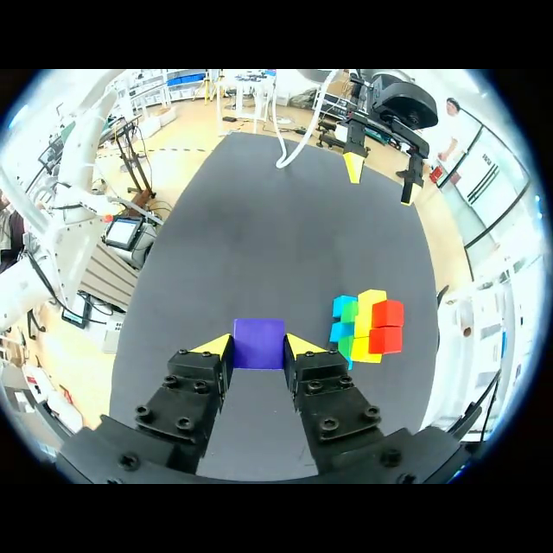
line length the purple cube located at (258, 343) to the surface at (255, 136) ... 58.8 cm
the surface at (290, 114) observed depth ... 231.9 cm
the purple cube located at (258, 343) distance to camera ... 9.4 cm
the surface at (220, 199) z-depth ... 34.4 cm
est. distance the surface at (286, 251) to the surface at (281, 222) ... 6.3 cm
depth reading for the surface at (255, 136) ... 46.2 cm
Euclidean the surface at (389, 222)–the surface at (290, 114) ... 325.5 cm
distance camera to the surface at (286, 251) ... 31.3 cm
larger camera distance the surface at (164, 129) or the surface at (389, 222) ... The surface at (164, 129)
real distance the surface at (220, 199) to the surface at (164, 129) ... 285.4 cm
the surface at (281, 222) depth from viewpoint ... 33.6 cm
